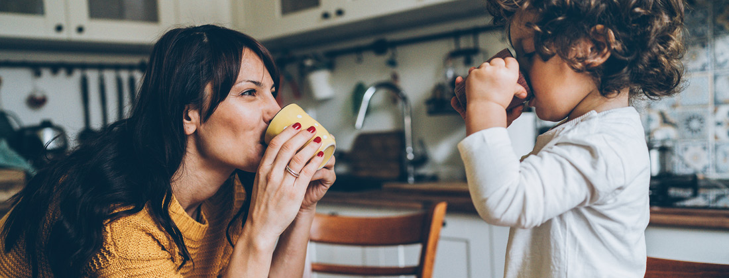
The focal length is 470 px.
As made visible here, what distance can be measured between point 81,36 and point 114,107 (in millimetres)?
573

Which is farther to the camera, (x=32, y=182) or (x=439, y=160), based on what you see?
(x=439, y=160)

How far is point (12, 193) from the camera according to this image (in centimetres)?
199

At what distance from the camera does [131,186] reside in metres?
0.84

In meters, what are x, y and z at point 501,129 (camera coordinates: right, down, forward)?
(0.18, -0.01, 0.60)

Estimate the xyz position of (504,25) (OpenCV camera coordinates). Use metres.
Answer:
(0.25, -0.20, 0.83)

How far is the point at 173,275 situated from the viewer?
80cm

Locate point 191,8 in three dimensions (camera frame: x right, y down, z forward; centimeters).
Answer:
(-96, -73, 259)

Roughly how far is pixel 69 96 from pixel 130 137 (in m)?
2.12

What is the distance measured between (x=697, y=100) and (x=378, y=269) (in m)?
1.35

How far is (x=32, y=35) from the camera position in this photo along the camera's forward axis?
219 cm

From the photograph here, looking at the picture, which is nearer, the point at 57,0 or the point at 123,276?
the point at 123,276

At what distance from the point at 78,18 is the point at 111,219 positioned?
6.34 ft

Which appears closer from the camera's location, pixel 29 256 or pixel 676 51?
pixel 676 51

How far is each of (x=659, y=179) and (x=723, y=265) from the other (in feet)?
2.60

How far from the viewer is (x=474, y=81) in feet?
2.17

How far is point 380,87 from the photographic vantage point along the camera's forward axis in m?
2.29

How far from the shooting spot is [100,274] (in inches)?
30.3

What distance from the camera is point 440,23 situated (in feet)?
7.37

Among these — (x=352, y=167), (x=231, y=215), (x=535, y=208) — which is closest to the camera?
(x=535, y=208)

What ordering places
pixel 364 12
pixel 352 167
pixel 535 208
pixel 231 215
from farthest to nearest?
pixel 352 167
pixel 364 12
pixel 231 215
pixel 535 208

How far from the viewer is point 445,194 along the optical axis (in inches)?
72.4

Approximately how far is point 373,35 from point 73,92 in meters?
1.74
